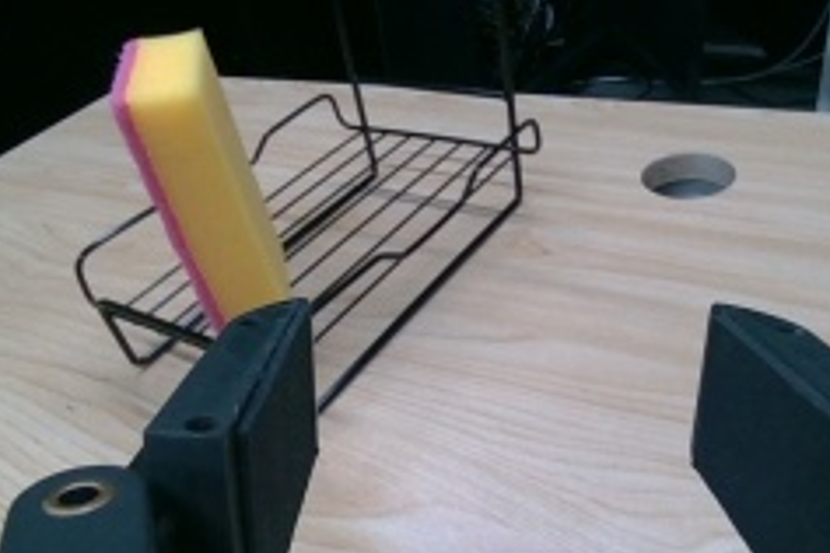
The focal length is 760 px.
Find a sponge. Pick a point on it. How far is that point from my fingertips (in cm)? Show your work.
Where the fingertips would meet: pixel (503, 376), depth ~ 11.2 cm
Sponge: pixel (173, 113), depth ~ 24.9 cm
Forward = object depth - fingertip depth = 24.9 - 11.2 = 13.7 cm
Right of the fingertips ~ -9.7 cm
Down from the fingertips ~ -7.8 cm
Straight-line distance = sqrt(forward**2 + right**2 + down**2) = sqrt(13.7**2 + (-9.7)**2 + (-7.8)**2) = 18.5 cm
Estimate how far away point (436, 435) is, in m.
0.305
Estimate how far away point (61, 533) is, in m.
0.062
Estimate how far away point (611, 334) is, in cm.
33.2
